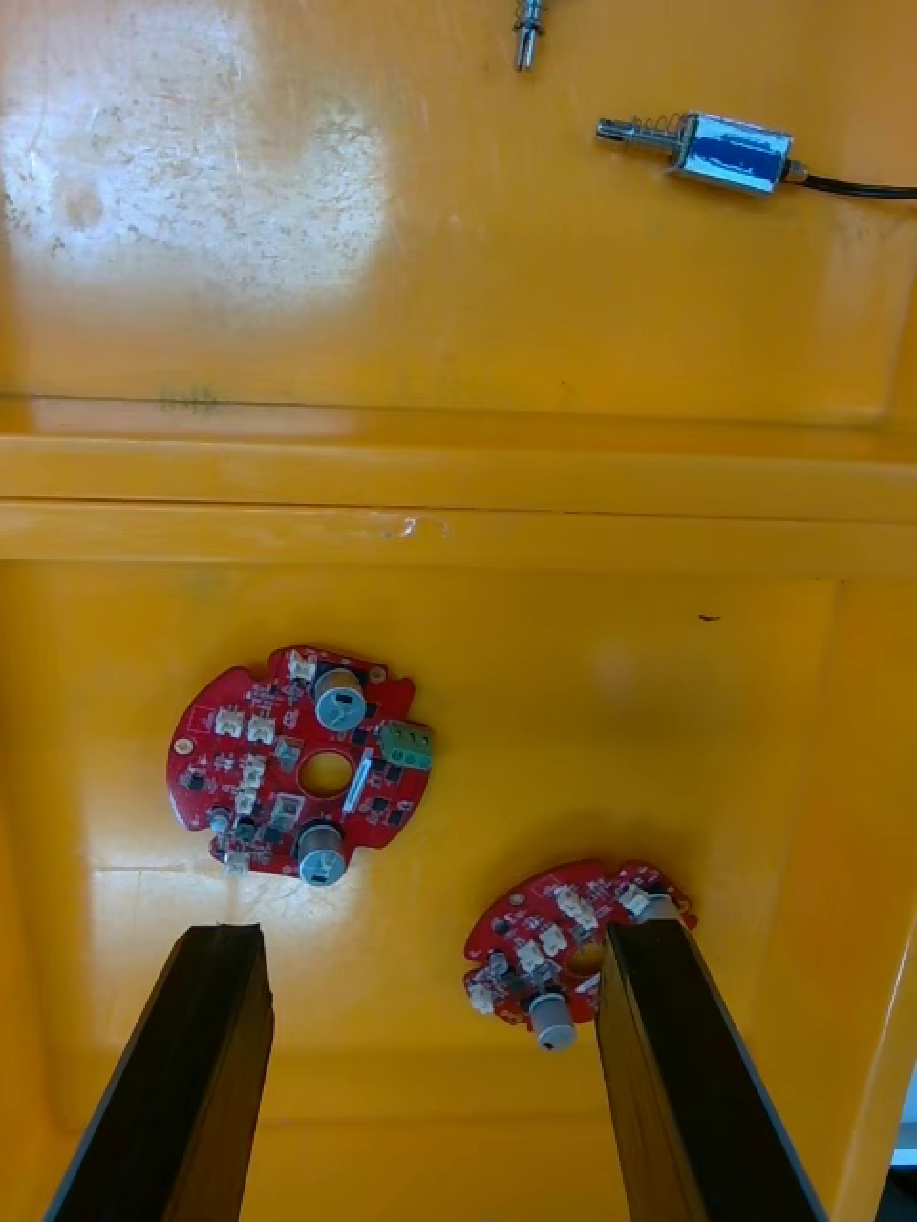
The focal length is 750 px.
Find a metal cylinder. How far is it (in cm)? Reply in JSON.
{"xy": [553, 1024], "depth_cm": 29.3}
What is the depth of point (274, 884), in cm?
28.9
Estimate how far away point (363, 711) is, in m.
0.243
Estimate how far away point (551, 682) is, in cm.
27.0
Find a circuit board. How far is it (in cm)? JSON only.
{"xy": [243, 757], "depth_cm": 25.7}
